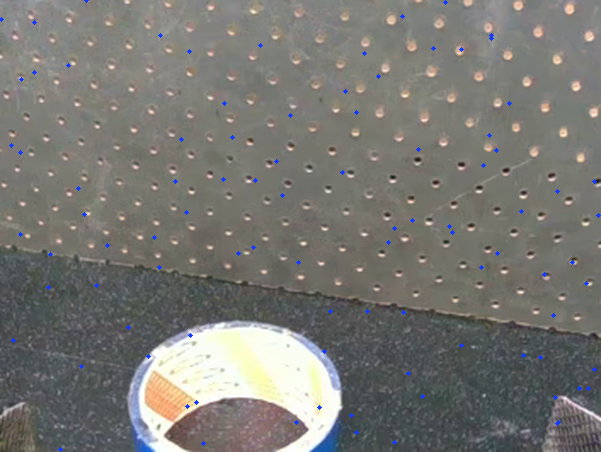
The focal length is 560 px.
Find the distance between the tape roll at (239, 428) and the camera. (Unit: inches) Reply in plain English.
Somewhere near 11.1 inches.
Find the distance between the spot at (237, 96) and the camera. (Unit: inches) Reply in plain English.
Maybe 13.3 inches.
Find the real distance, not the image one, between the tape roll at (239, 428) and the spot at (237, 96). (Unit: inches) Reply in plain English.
That's roughly 7.5 inches.
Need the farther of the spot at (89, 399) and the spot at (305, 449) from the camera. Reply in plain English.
The spot at (89, 399) sits farther back.
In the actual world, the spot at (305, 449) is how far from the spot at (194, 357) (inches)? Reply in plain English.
Around 3.2 inches.
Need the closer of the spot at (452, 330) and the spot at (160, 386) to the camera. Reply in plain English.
Closer: the spot at (160, 386)
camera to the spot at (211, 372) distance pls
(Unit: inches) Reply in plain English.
Its depth is about 11.3 inches.
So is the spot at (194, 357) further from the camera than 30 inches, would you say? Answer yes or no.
No
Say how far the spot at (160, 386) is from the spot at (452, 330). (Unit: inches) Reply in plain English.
I get 7.5 inches.
